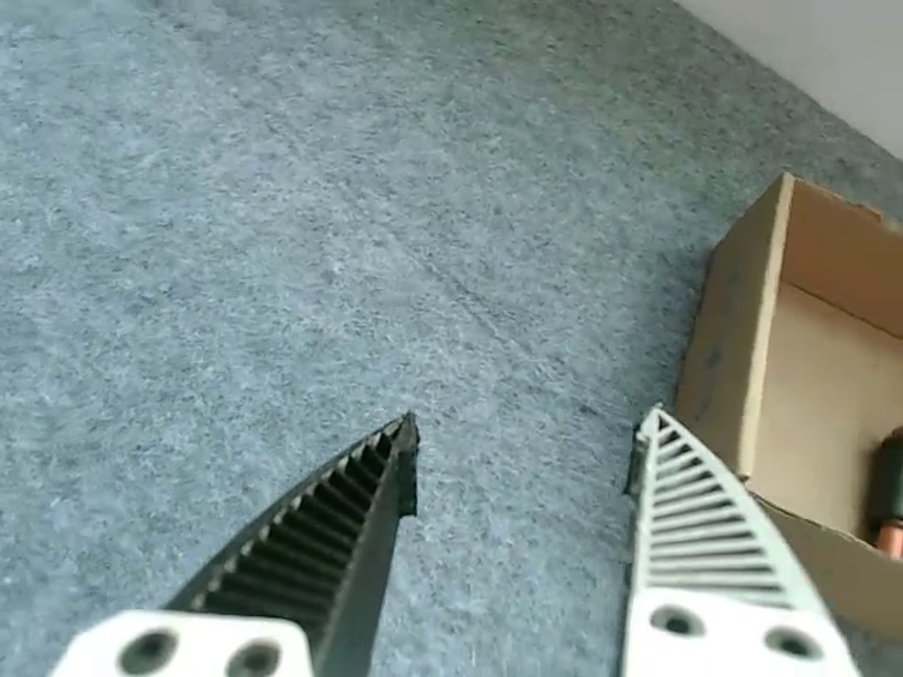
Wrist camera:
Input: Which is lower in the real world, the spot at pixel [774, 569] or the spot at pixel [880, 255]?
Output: spot at pixel [880, 255]
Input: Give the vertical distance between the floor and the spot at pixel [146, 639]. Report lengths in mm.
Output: 114
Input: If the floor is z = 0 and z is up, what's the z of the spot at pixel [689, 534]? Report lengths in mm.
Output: 112
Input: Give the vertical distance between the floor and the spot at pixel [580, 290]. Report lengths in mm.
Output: 0
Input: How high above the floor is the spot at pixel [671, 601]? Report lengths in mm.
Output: 121
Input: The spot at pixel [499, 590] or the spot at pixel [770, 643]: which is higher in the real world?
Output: spot at pixel [770, 643]
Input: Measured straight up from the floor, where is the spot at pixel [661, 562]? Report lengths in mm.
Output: 113
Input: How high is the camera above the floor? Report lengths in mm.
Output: 202
